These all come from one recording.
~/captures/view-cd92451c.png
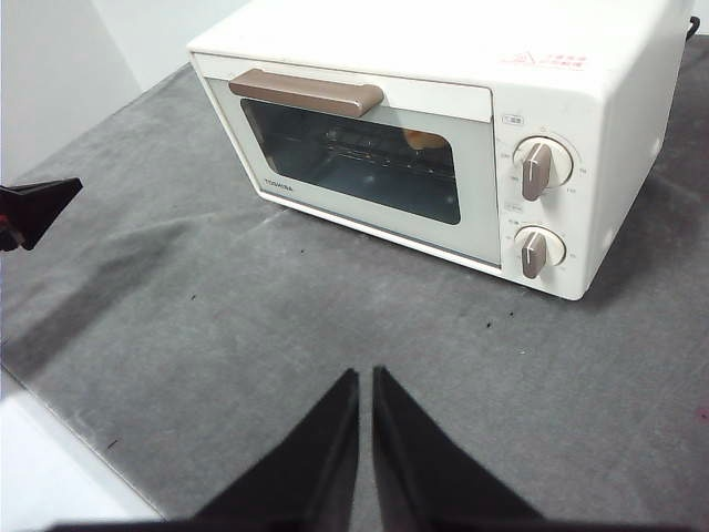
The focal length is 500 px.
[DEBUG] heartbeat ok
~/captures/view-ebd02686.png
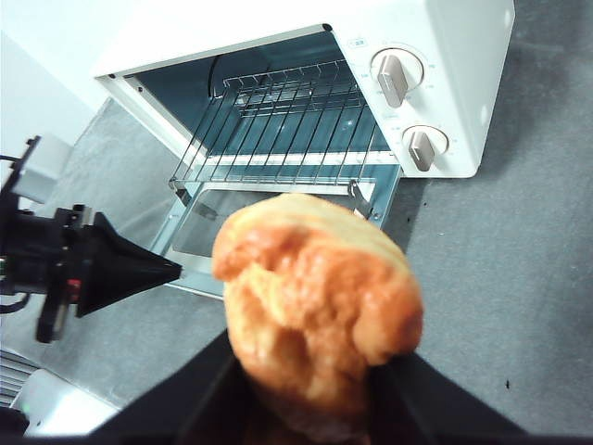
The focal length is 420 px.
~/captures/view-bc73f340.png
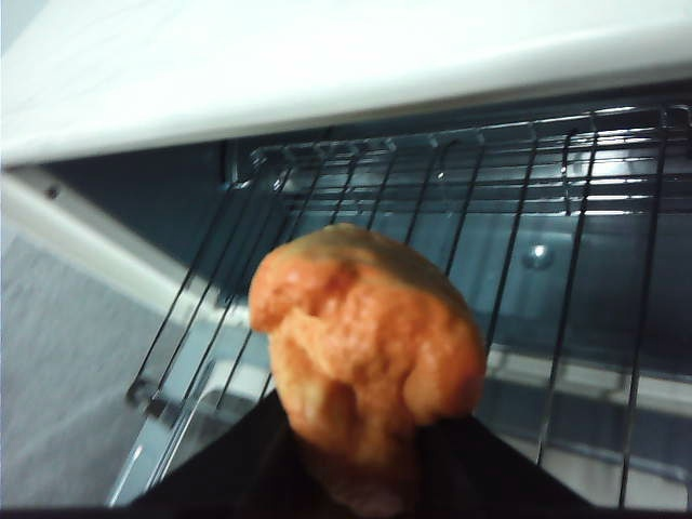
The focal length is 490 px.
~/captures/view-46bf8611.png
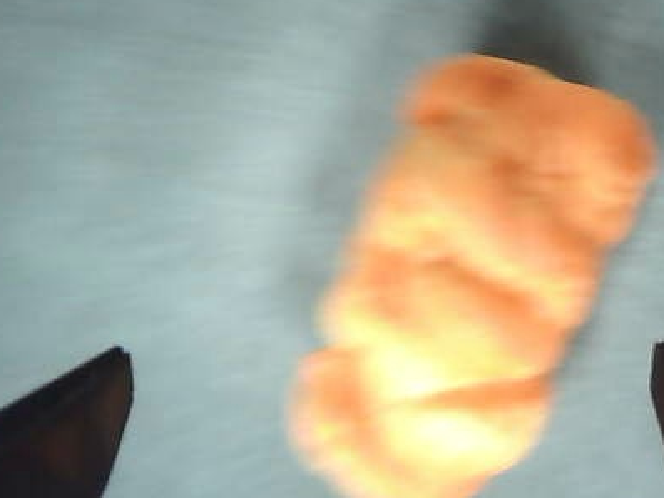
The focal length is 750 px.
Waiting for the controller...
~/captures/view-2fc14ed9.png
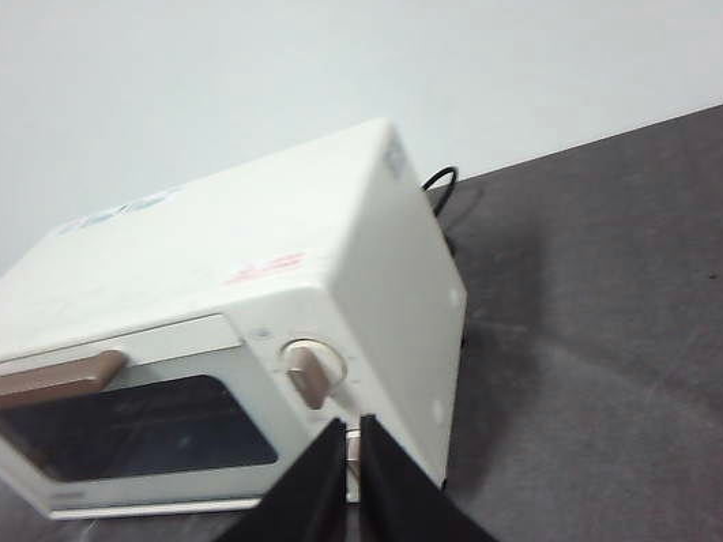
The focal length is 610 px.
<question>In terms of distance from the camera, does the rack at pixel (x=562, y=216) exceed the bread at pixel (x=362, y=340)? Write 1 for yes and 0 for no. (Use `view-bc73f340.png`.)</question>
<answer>1</answer>
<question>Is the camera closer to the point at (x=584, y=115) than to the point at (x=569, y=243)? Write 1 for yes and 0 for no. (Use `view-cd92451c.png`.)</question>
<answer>1</answer>
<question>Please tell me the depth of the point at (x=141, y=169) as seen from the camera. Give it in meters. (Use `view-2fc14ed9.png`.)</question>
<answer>~0.840 m</answer>
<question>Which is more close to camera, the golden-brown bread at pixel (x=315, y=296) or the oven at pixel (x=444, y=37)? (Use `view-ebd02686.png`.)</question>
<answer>The golden-brown bread</answer>
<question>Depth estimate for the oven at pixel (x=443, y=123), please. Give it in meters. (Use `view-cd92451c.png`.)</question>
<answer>~0.339 m</answer>
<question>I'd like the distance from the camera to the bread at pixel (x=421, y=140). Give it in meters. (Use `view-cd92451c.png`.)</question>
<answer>~0.370 m</answer>
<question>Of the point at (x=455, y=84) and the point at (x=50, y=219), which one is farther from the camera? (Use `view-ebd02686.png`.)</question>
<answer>The point at (x=50, y=219)</answer>
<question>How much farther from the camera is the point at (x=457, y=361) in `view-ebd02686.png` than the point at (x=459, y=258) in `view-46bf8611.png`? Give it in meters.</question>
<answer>0.161 m</answer>
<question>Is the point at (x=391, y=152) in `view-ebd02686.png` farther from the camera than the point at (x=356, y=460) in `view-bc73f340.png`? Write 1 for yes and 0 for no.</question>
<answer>1</answer>
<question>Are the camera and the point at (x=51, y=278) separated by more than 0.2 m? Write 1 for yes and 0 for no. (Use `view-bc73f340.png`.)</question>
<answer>1</answer>
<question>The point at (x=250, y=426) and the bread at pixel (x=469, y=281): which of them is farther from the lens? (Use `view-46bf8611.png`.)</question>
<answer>The point at (x=250, y=426)</answer>
